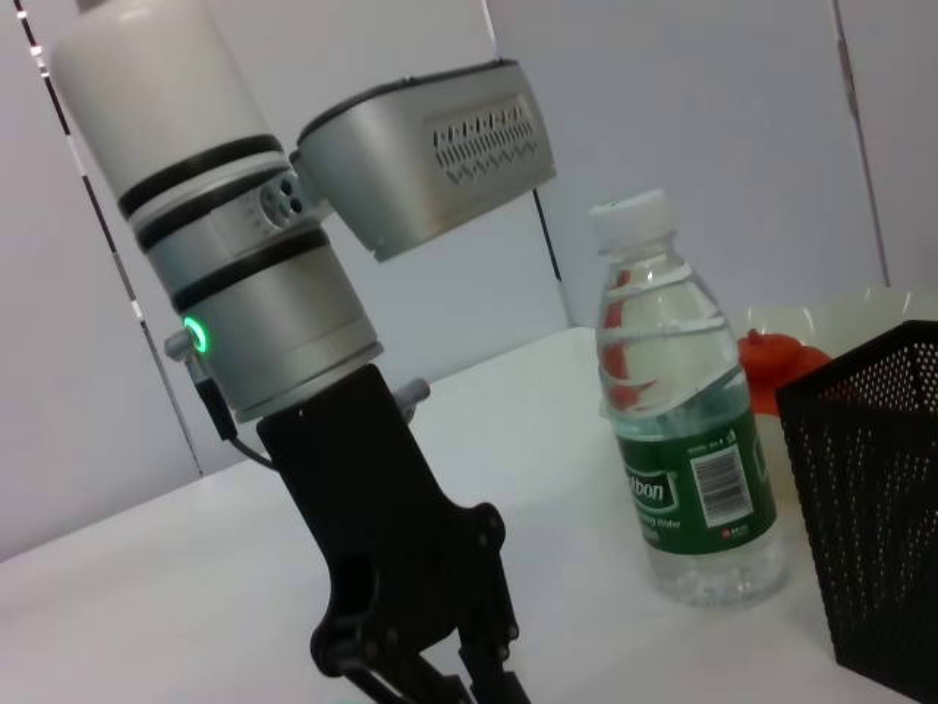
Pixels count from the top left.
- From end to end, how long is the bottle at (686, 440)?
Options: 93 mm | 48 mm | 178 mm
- 178 mm
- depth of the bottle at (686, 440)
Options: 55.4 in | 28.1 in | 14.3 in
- 14.3 in
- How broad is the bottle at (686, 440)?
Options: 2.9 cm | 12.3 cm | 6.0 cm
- 6.0 cm
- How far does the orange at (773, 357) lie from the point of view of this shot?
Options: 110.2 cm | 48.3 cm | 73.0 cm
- 48.3 cm
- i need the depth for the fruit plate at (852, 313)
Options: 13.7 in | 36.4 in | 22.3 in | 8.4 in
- 22.3 in
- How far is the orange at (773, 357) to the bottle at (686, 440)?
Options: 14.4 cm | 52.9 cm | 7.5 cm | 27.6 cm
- 14.4 cm
